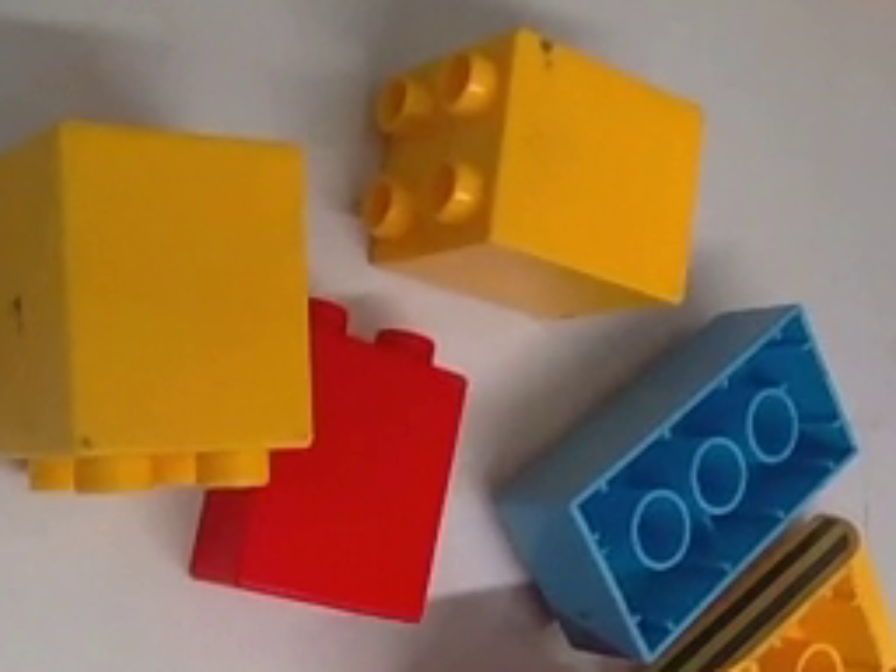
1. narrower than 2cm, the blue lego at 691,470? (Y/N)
N.
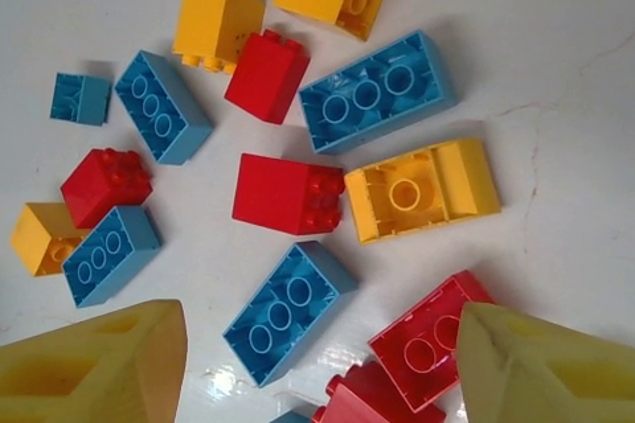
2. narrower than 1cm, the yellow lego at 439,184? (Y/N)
N.
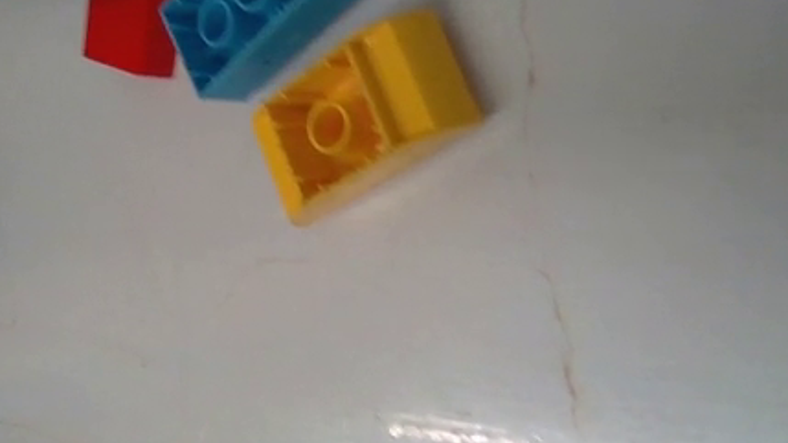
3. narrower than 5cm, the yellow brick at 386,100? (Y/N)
Y.
